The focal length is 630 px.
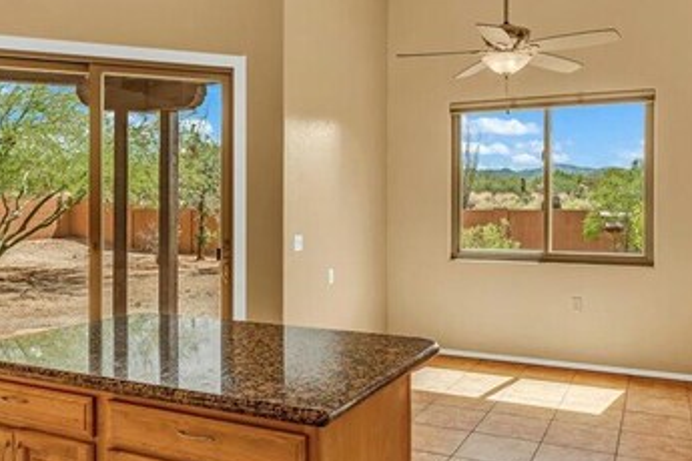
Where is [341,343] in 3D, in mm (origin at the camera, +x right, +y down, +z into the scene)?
(-9, 404, 2257)

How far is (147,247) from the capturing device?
4328 millimetres

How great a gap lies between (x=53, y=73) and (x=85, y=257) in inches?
46.9

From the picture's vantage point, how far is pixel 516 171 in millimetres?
5616

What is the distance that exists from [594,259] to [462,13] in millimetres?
2503

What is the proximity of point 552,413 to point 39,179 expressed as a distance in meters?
3.74

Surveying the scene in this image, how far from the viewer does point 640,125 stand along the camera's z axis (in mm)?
5033

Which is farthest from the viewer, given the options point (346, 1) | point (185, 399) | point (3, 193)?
point (346, 1)

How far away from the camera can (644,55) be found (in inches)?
193

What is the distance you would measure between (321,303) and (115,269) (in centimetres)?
154

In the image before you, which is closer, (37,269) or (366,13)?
(37,269)

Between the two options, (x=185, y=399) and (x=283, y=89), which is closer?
(x=185, y=399)

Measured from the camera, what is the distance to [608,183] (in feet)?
17.1

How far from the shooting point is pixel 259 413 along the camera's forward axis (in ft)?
5.39

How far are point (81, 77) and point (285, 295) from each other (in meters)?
1.95

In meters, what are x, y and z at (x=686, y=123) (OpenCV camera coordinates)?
(2.68, -0.84, 4.78)

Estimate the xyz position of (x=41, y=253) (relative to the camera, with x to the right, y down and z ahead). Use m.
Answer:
(-1.97, 0.15, 4.22)

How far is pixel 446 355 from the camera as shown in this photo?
19.2ft

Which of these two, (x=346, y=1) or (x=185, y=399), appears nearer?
(x=185, y=399)

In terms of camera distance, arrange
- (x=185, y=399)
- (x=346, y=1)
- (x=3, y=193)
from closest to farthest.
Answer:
(x=185, y=399) < (x=3, y=193) < (x=346, y=1)

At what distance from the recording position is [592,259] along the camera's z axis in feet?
17.1

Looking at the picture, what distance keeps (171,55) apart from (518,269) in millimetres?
3332

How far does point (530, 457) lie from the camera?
139 inches
